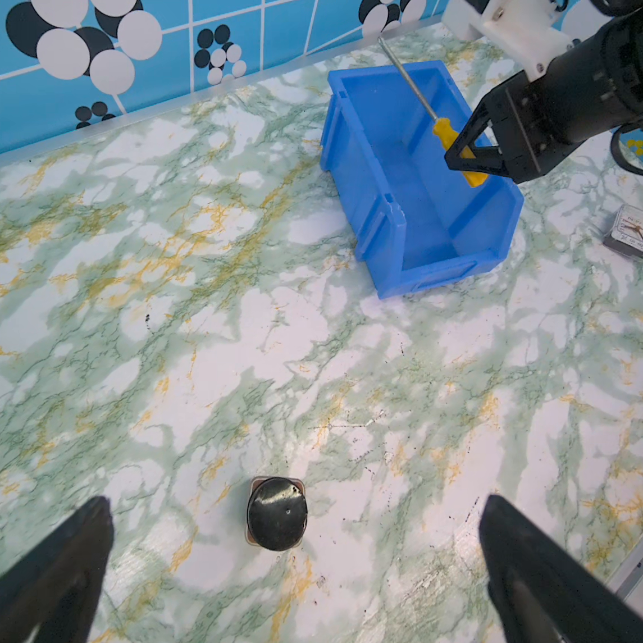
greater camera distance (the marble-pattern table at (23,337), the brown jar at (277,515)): the marble-pattern table
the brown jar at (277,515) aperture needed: 1.7 inches
